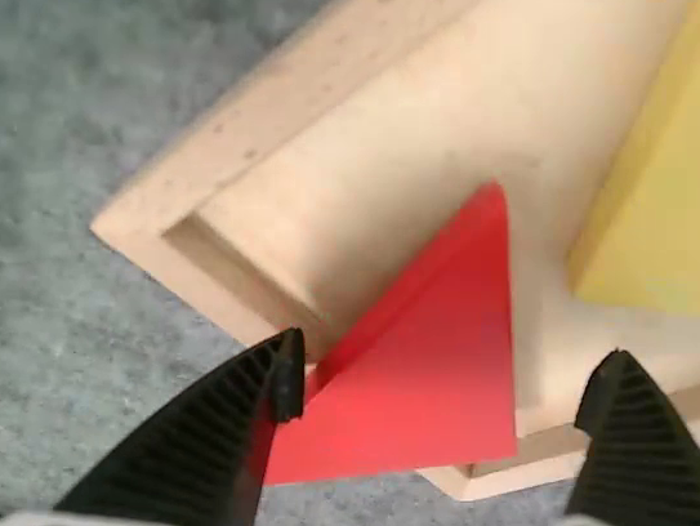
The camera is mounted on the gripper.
What's the as-the-crow-flies distance from point (244, 374) to the square wooden tray at pixel (310, 133) in cm?
Answer: about 4.4 centimetres
Guess how far the square wooden tray at pixel (310, 133) is from the lens. In cm, please.
Answer: about 9.7 centimetres
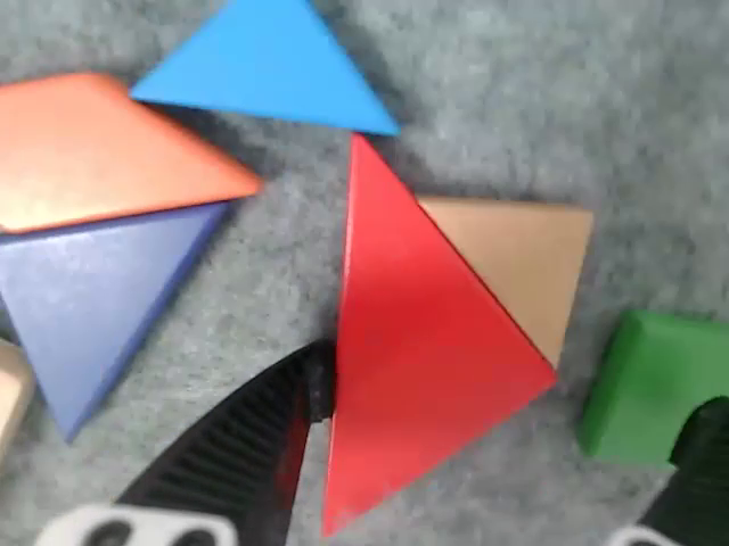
What's the as-the-crow-flies distance from the red triangle at pixel (422, 342) to point (666, 413) in cm?
Answer: about 5.7 centimetres
Guess how far the red triangle at pixel (422, 342) is from the lens. In cm, please.
Answer: about 10.7 centimetres
